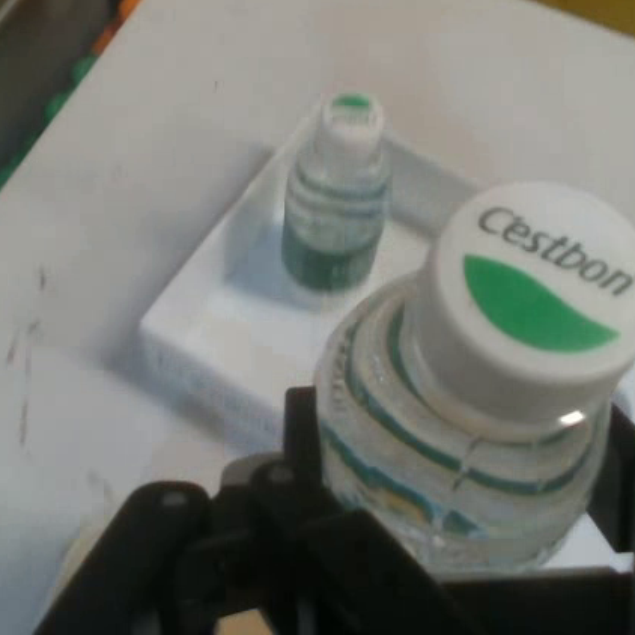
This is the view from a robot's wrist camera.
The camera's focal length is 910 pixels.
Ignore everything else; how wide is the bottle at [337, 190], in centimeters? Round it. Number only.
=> 6
